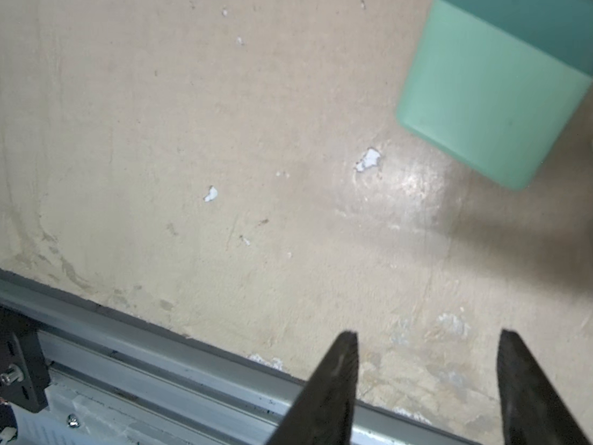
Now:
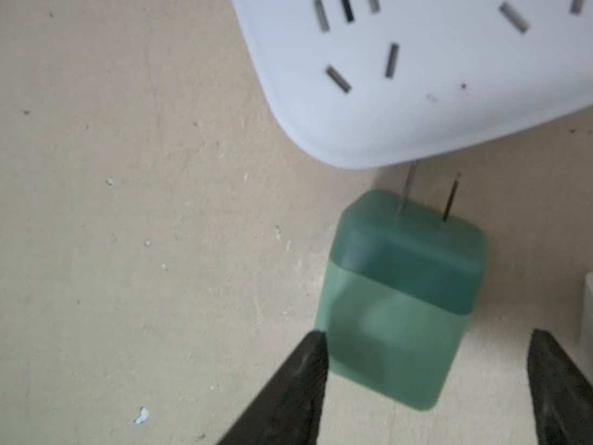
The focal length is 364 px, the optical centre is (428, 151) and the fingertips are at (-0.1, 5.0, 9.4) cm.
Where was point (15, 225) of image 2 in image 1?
out of view
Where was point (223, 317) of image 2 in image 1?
[295, 101]
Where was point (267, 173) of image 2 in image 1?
out of view
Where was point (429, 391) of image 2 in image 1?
[522, 165]
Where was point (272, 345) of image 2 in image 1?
[342, 137]
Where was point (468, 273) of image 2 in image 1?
out of view
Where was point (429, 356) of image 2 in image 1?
[533, 120]
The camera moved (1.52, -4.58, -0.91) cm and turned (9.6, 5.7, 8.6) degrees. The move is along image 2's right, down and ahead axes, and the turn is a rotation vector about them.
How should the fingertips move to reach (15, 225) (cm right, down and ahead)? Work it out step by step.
In image 1: out of view, so can't triangulate
Estimated depth: about 15.0 cm
Right of the camera: about -17.1 cm
Down from the camera: about 2.9 cm
From the fingertips = (right, down, depth) - fingertips = (-17.1, 2.9, 15.0) - (-0.1, 5.0, 9.4) = (-17.0, -2.1, 5.6) cm
Would the fingertips close on that exact spot? no
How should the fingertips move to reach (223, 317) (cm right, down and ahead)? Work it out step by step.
In image 1: (295, 101)
Lens distortion: small, but non-square pixels can throw off triangulation
Estimated depth: about 13.8 cm
Right of the camera: about -7.8 cm
Down from the camera: about 5.9 cm
From the fingertips = (right, down, depth) - fingertips = (-7.8, 5.9, 13.8) - (-0.1, 5.0, 9.4) = (-7.7, 0.9, 4.4) cm
Would the fingertips close on that exact spot? no
